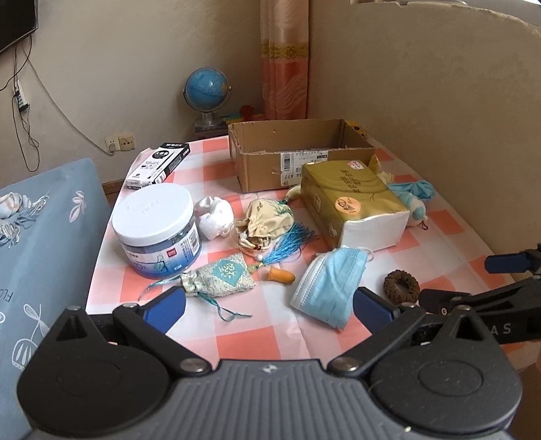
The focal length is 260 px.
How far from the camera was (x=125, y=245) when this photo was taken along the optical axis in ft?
0.801

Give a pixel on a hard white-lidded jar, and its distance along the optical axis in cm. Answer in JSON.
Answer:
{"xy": [156, 227], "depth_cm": 24.4}

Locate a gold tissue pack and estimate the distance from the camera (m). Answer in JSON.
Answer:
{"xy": [352, 206], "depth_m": 0.278}

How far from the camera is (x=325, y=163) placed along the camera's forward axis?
35.3cm

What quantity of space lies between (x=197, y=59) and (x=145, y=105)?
352 millimetres

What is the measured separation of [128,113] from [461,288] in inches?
58.03

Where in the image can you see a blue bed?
(37, 237)

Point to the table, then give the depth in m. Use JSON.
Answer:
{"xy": [272, 338], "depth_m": 0.222}

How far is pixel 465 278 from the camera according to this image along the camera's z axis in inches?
10.22

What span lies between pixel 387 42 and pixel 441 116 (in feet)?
0.755

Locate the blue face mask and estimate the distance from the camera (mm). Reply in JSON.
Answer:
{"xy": [330, 286], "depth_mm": 236}

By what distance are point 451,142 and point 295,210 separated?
1.025ft

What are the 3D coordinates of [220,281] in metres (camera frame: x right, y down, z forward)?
(-0.051, 0.062, 0.253)

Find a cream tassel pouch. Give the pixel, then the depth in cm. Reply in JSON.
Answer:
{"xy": [267, 222], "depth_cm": 30.8}

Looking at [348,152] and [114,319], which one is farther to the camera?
[348,152]

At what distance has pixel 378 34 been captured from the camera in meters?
0.459

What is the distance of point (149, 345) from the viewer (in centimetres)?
6.5

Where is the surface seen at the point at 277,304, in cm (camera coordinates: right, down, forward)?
(0.7, 8.5, 25.2)

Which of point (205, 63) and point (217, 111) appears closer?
point (205, 63)

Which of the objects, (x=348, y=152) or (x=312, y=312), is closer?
(x=312, y=312)

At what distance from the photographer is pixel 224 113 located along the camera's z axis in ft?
4.209

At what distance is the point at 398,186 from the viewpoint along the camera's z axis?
0.374 metres

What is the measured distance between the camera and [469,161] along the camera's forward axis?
33.2cm
